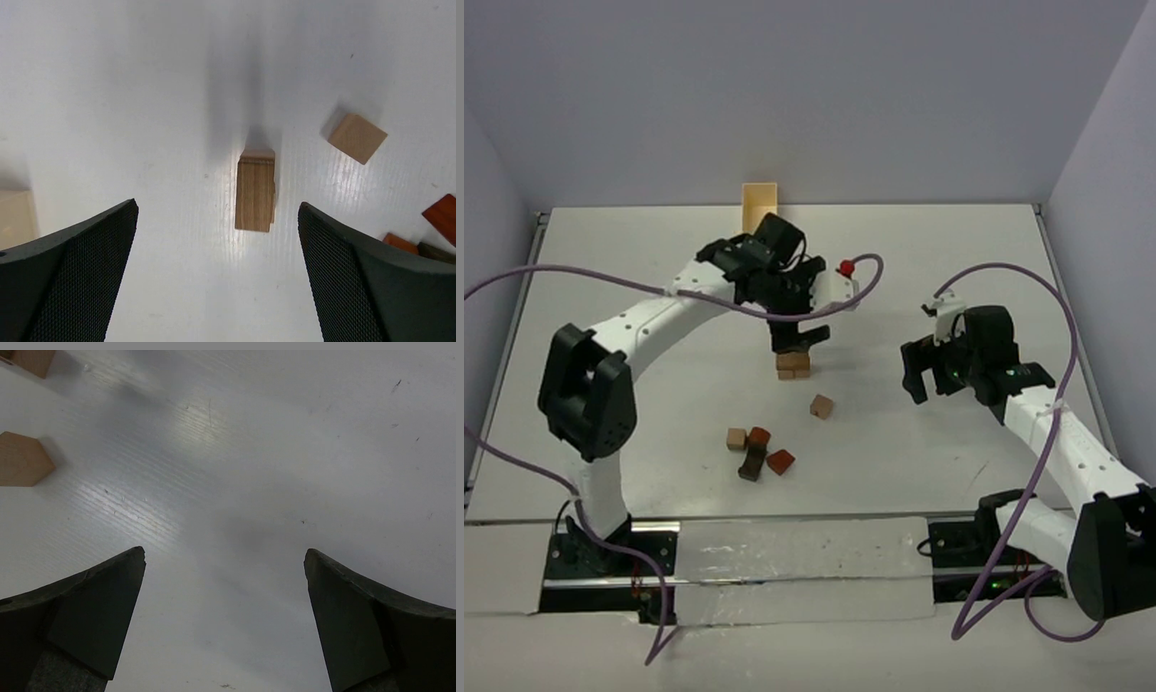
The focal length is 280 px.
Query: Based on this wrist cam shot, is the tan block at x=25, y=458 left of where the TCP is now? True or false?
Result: true
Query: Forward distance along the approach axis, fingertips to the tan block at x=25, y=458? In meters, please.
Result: 0.084 m
